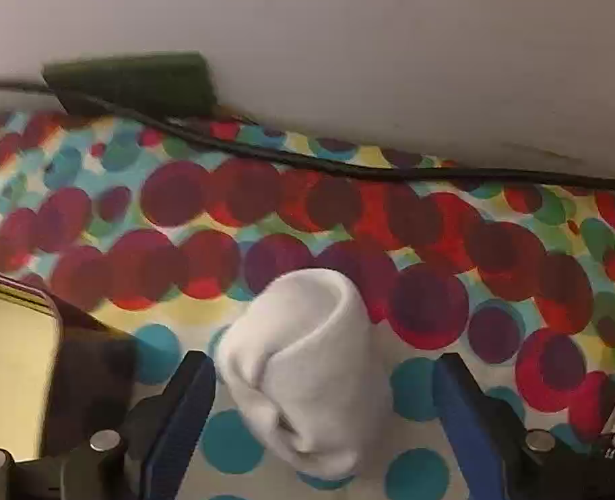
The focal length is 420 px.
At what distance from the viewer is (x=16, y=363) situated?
14.2 cm

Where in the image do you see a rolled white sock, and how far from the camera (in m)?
(309,368), 0.099 m

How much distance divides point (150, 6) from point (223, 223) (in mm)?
99

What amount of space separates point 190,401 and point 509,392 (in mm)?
117

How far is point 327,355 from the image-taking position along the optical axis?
0.10 metres

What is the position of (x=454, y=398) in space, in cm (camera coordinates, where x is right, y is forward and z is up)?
(3.6, 9.4, -3.7)

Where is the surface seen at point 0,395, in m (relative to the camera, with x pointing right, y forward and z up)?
(-0.136, 0.137, -0.064)

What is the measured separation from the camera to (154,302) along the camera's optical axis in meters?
0.16

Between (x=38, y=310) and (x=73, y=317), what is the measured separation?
0.195 ft

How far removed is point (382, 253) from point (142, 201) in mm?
106

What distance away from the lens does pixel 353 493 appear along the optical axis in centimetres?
12.8

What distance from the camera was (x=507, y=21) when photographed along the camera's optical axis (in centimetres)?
11.9

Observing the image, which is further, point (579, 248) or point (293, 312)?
point (579, 248)

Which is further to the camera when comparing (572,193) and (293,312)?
(572,193)

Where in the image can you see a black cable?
(396, 174)

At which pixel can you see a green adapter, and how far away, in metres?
(134, 78), 0.175 metres

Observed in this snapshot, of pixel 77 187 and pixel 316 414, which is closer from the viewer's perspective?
pixel 316 414

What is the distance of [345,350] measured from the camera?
0.10 metres

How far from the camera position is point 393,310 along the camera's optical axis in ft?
0.50

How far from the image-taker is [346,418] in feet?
0.33
